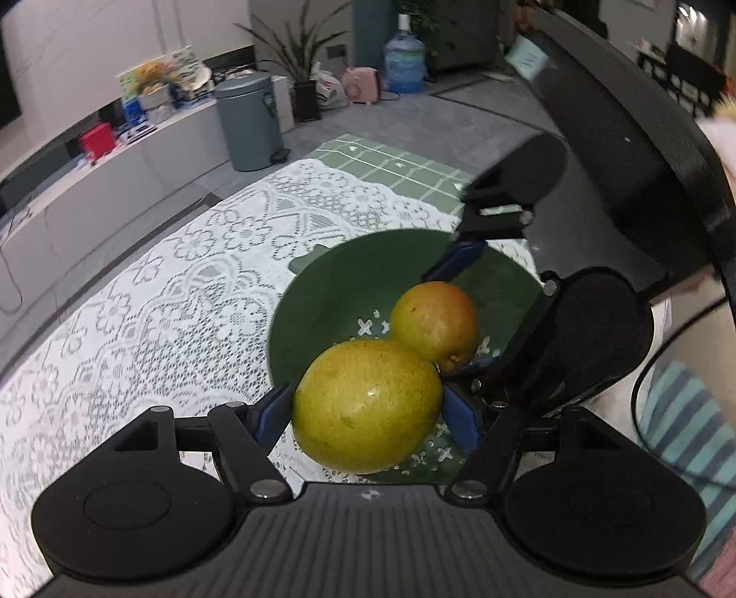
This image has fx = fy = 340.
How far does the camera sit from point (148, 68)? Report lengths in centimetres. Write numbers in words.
Ninety-eight centimetres
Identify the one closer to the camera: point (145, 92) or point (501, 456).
Point (501, 456)
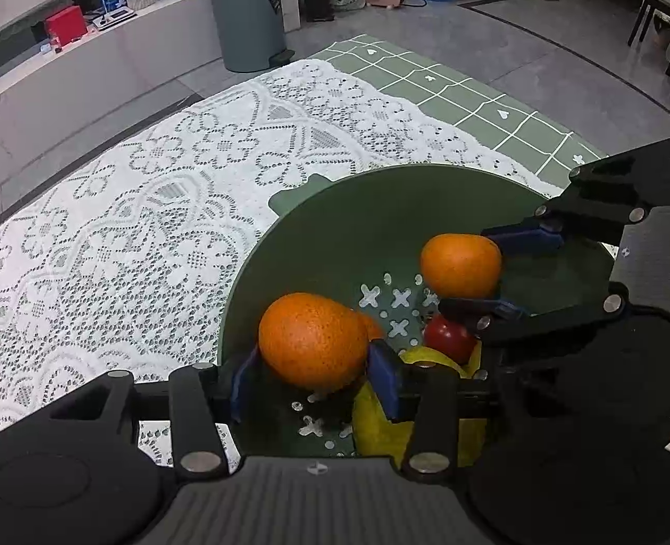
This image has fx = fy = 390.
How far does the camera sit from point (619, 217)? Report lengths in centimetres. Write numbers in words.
Twelve centimetres
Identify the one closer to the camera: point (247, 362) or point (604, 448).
Point (604, 448)
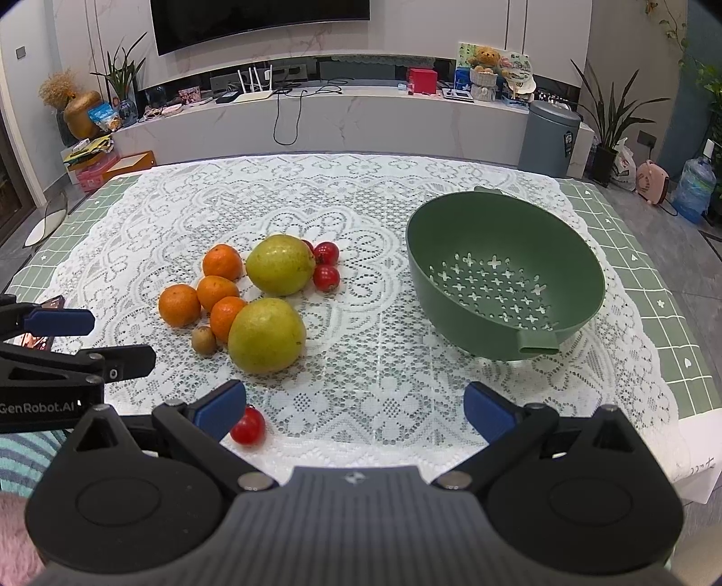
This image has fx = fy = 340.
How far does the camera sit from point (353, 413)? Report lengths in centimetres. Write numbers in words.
Twenty-seven centimetres
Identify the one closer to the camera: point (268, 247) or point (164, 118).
Point (268, 247)
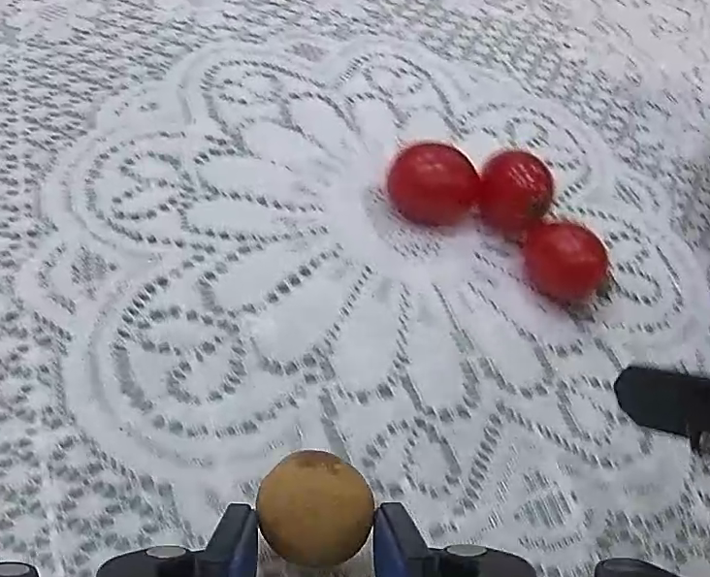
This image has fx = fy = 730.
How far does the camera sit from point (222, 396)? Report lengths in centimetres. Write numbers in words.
Twenty centimetres
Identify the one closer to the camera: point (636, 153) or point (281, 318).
Point (281, 318)
